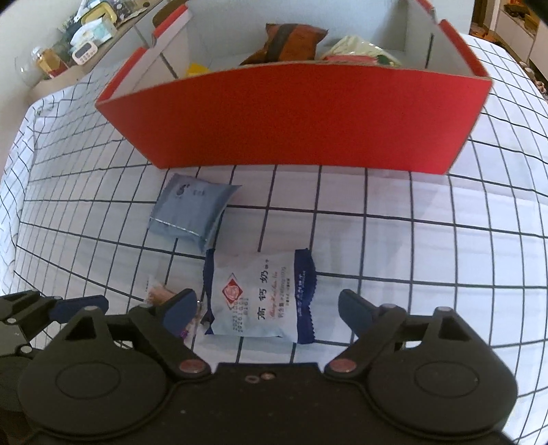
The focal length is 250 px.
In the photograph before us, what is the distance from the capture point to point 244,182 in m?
0.216

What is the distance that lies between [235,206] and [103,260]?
0.518ft

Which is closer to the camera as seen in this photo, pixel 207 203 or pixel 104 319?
pixel 104 319

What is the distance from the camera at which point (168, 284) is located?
201mm

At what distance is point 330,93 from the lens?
121mm

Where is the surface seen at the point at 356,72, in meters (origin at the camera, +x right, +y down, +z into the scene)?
(0.043, -0.079, 0.103)

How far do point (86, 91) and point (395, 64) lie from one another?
644 millimetres

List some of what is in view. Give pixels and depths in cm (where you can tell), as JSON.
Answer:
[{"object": "orange-brown bag", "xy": [291, 41], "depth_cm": 21.6}, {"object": "timer", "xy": [82, 51]}, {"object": "pale bag", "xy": [359, 49], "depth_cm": 18.0}]

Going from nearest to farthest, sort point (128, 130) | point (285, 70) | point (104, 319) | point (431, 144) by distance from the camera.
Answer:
point (104, 319)
point (285, 70)
point (431, 144)
point (128, 130)

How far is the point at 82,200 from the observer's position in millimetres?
274

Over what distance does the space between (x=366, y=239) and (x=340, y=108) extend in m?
0.093

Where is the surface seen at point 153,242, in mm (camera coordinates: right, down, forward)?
(-107, 9, 219)

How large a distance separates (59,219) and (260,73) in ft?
1.143

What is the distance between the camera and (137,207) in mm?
239

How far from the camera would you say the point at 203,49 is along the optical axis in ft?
0.911

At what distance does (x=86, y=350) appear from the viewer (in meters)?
0.052

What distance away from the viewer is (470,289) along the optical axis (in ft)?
0.468

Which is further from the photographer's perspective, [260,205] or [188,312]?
[260,205]
